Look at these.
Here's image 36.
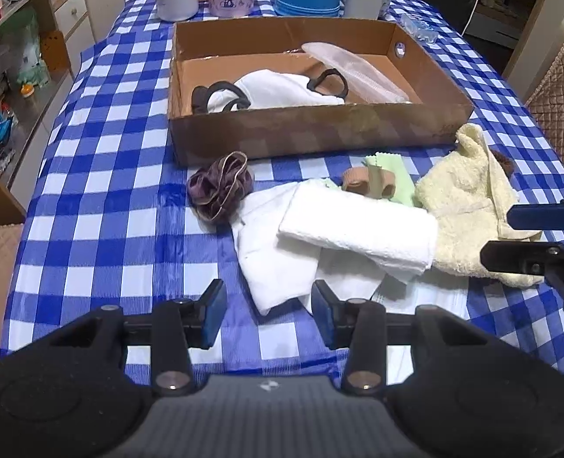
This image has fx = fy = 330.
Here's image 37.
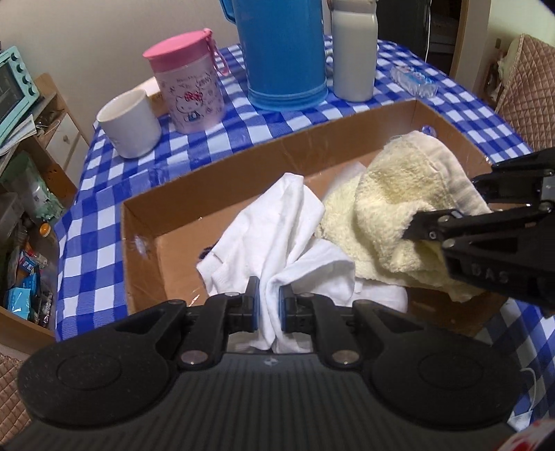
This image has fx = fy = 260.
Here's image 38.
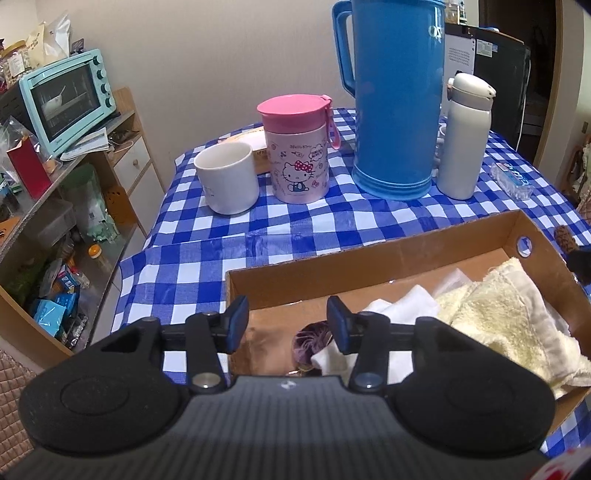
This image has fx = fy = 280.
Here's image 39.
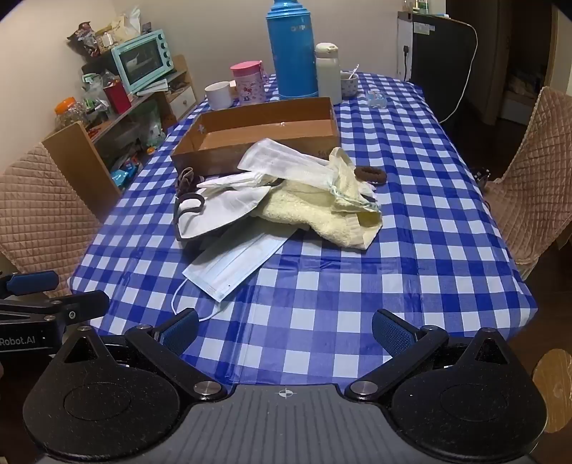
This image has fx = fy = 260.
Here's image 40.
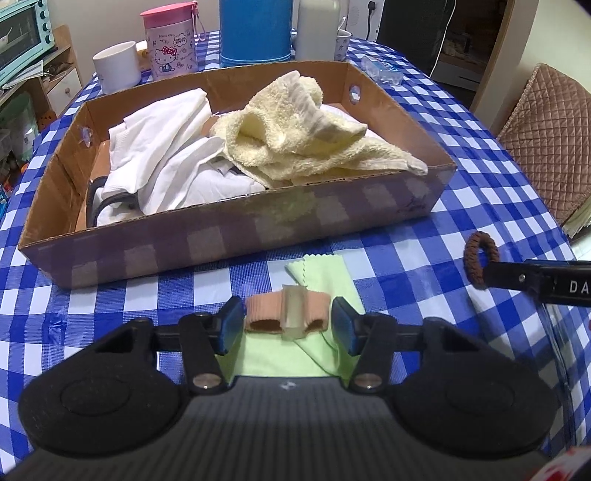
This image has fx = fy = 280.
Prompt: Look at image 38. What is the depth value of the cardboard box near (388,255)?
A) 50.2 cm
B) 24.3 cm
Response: B

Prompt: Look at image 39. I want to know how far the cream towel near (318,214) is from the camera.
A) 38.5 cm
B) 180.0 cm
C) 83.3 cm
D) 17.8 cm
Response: A

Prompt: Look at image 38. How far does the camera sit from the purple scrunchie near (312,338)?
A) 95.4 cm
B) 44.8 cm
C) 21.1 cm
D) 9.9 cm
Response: C

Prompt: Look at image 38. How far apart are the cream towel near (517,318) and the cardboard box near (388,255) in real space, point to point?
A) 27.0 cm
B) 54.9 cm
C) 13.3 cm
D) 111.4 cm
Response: C

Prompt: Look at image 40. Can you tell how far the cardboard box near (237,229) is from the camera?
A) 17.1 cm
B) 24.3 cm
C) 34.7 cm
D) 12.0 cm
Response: A

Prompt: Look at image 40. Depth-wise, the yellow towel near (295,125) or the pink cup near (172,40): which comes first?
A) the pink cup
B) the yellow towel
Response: B

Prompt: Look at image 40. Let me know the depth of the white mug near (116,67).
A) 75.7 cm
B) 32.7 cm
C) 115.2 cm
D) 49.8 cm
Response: B

